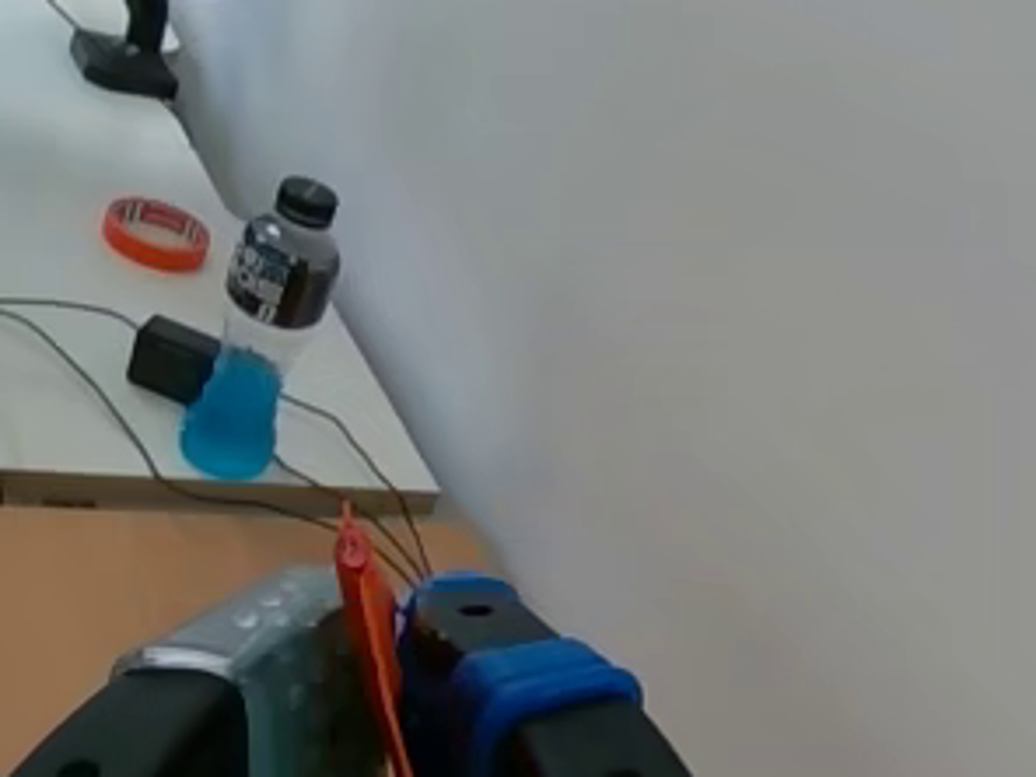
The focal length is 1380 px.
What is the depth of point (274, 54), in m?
1.386
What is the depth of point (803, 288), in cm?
79.7
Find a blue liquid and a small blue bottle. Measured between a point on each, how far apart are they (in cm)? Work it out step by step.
Blue liquid: pixel (229, 439), depth ~ 100.0 cm
Small blue bottle: pixel (281, 274), depth ~ 90.2 cm
Gap in the image plane ~ 11.2 cm
Depth gap = 100.0 - 90.2 = 9.8 cm
Total distance = sqrt(gap in the image plane**2 + depth gap**2) = sqrt(11.2**2 + 9.8**2) = 14.9 cm
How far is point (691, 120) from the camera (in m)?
0.874
